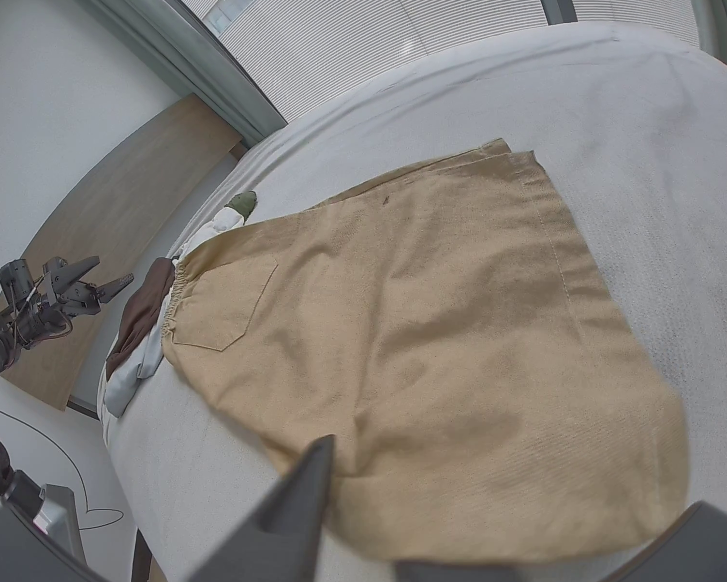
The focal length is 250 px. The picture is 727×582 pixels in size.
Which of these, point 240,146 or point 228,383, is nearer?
point 228,383

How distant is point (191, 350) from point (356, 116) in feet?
1.835

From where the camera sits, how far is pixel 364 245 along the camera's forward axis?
20.5 cm

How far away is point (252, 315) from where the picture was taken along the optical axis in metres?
0.221

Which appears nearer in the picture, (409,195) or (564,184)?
(564,184)

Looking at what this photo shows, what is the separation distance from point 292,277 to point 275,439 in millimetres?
137

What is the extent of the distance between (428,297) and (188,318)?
0.907ft

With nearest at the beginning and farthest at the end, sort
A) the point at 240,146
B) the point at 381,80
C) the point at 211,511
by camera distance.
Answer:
the point at 211,511, the point at 381,80, the point at 240,146

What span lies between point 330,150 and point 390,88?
29.3 cm

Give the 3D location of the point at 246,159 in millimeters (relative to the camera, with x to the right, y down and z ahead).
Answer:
(-538, -619, 1038)

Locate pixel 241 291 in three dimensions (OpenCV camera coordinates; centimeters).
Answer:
(-13.0, -0.1, 25.1)

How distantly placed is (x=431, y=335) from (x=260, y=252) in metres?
0.239

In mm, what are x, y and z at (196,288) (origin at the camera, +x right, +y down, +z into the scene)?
(-221, -7, 294)

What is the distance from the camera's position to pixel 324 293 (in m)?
0.189

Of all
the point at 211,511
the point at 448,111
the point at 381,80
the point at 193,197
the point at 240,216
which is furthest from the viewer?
the point at 193,197

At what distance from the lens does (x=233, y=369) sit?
7.49 inches

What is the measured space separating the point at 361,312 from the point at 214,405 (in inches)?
5.71

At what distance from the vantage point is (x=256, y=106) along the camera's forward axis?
3.449 ft

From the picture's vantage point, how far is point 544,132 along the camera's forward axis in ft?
0.622

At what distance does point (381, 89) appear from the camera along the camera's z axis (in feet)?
1.936

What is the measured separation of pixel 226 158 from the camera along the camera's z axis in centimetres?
116.1

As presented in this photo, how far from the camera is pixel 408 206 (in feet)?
0.658

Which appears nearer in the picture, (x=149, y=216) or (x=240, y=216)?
(x=240, y=216)
